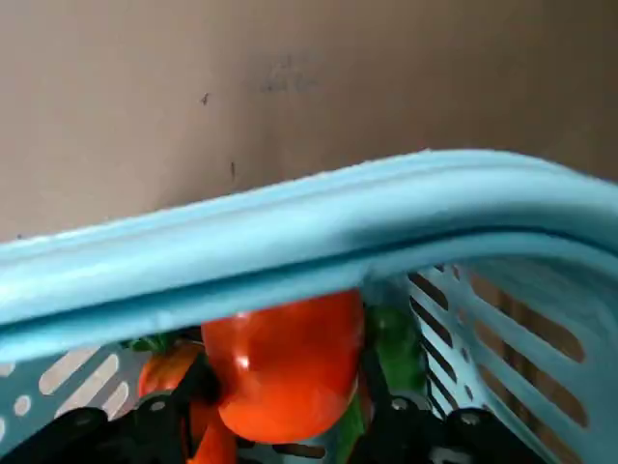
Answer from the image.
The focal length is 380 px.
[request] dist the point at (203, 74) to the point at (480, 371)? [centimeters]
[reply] 17.5 cm
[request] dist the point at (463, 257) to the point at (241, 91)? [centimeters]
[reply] 16.1 cm
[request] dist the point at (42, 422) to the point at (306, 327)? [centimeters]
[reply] 11.0 cm
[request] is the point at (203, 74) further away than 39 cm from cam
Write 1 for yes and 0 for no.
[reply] 0
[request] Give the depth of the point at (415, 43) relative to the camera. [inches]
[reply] 7.2 in
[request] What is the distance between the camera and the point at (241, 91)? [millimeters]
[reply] 183 mm
